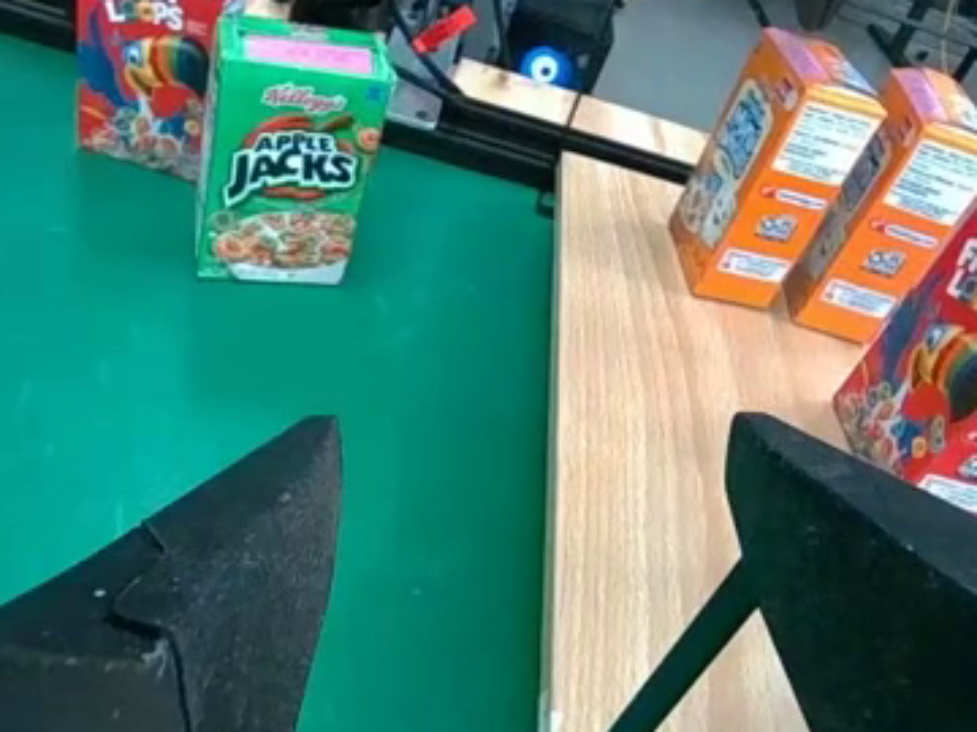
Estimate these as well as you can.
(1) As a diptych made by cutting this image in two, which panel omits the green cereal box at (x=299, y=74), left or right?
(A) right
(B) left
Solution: A
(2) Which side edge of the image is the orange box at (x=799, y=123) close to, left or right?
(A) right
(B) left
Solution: A
